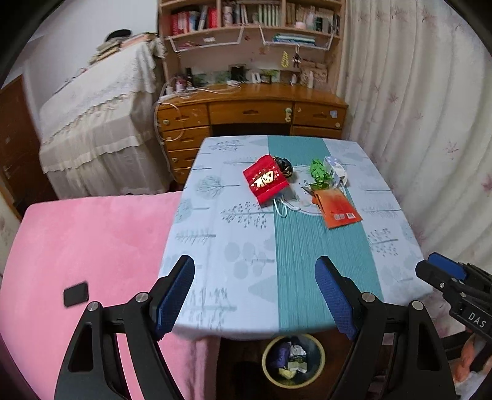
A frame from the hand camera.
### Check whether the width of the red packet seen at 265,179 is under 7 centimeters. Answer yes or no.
no

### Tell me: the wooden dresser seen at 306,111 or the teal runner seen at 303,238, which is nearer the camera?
the teal runner

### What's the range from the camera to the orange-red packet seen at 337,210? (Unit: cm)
45.2 centimeters

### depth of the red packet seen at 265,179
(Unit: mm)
489 millimeters

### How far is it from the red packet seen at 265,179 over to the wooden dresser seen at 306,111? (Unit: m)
0.786 meters

